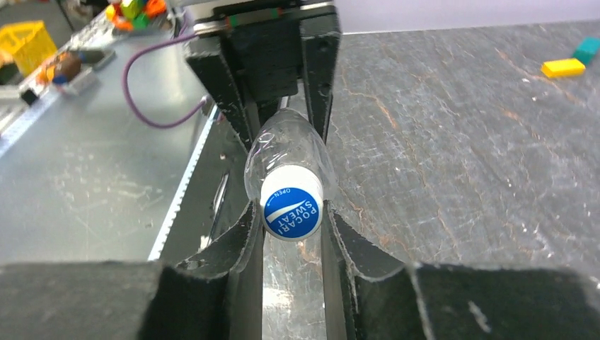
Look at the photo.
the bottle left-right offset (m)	left 0.002
